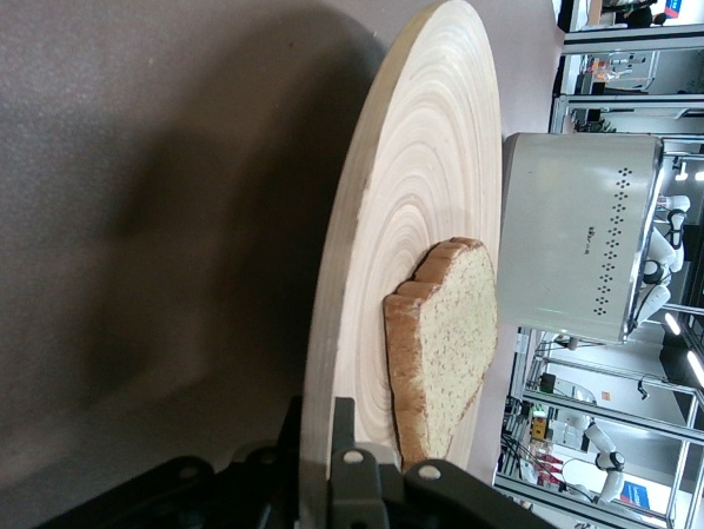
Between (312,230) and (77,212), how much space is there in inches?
4.30

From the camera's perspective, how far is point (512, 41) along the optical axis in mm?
578

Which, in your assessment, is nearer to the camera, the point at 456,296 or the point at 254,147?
the point at 254,147

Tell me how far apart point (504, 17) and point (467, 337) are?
16.44 inches

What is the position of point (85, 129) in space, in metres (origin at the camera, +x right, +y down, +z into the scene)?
(-0.062, -0.031, 0.105)

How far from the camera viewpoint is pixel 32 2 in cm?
9.2

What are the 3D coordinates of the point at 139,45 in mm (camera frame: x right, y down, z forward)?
(-53, -55, 114)

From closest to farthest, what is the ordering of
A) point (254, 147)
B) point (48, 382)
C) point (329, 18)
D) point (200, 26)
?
point (48, 382), point (200, 26), point (254, 147), point (329, 18)

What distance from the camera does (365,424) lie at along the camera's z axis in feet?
0.645

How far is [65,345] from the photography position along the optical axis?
0.108m

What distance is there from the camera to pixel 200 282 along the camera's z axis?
0.146m

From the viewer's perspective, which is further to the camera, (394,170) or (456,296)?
(456,296)

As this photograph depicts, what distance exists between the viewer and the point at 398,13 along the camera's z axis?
256 millimetres

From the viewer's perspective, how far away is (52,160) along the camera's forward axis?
0.099 meters

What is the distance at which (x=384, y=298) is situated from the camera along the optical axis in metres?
0.211

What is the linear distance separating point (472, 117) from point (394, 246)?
0.104 m

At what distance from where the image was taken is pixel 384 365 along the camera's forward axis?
0.703 feet

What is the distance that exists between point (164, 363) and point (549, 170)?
0.520 meters

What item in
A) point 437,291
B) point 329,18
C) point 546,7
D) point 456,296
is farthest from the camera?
point 546,7

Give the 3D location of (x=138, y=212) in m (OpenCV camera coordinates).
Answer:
(-0.057, -0.014, 0.122)

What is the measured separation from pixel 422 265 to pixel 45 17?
0.186 meters

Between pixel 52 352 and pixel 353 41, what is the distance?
0.180m

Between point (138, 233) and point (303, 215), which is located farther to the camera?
point (303, 215)
